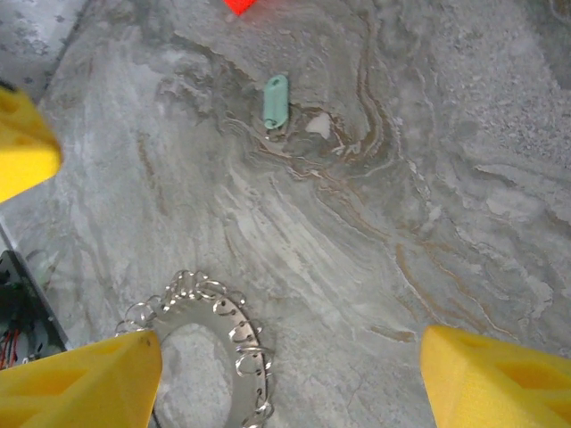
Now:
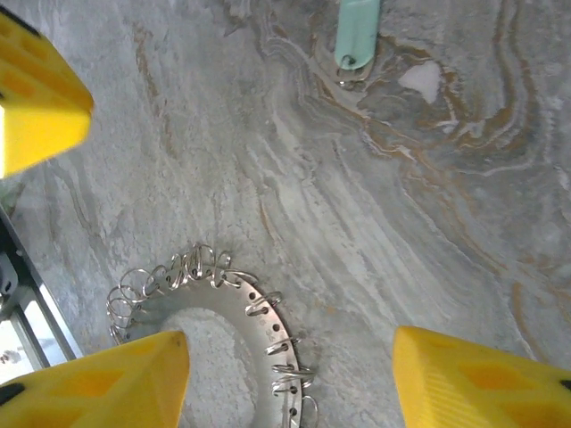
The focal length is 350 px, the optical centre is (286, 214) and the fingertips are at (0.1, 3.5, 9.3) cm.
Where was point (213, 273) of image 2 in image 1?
[194, 291]
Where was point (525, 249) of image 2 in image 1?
[399, 219]
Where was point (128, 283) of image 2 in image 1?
[131, 318]
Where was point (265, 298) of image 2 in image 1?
[233, 302]
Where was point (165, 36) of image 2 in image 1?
[158, 134]
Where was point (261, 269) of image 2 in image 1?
[229, 282]
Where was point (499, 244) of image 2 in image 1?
[382, 220]
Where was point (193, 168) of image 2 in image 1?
[179, 219]
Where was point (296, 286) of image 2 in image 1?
[254, 288]
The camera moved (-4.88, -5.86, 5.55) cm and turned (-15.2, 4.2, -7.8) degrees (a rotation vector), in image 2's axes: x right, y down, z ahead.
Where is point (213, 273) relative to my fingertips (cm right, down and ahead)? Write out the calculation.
Match in image 1: (194, 291)
Lens distortion: small
Corrected for the turn = (194, 291) rotated by (15.2, -4.2, 7.8) degrees = (164, 183)
Parallax in y = 183 - 273 = -90 px
Pixels from centre = 183 - 214 = -31 px
Depth = (focal length * move down - pixels from centre * move ahead) / parallax = (350 * (-5.86) - (-31) * 5.55) / (-90) = (-2051 - (-172.05)) / (-90) = -1878.95 / (-90) = 20.9 cm
Right of the camera = (x - centre x) * depth / focal length = (213 - 286) * 20.9 / 350 = -4.4 cm
Down from the camera = (y - centre y) * depth / focal length = (273 - 214) * 20.9 / 350 = 3.5 cm
Offset = (right, down, depth) - fingertips = (-4.4, 3.5, 20.9) - (0.1, 3.5, 9.3) = (-4.5, 0.0, 11.6) cm
Between the fingers? no
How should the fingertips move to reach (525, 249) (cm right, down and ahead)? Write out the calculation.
Match in image 1: (399, 219)
Lens distortion: small
Corrected for the turn = (399, 219) rotated by (15.2, -4.2, 7.8) degrees = (378, 139)
Parallax in x = 378 - 525 = -147 px
Pixels from centre = 378 - 286 = 92 px
Depth = (focal length * move right - pixels from centre * move ahead) / parallax = (350 * (-4.88) - 92 * 5.55) / (-147) = (-1708 - 510.6) / (-147) = -2218.6 / (-147) = 15.1 cm
Right of the camera = (x - centre x) * depth / focal length = (525 - 286) * 15.1 / 350 = 10.3 cm
Down from the camera = (y - centre y) * depth / focal length = (249 - 214) * 15.1 / 350 = 1.5 cm
Offset = (right, down, depth) - fingertips = (10.3, 1.5, 15.1) - (0.1, 3.5, 9.3) = (10.2, -2.0, 5.8) cm
Between the fingers? no
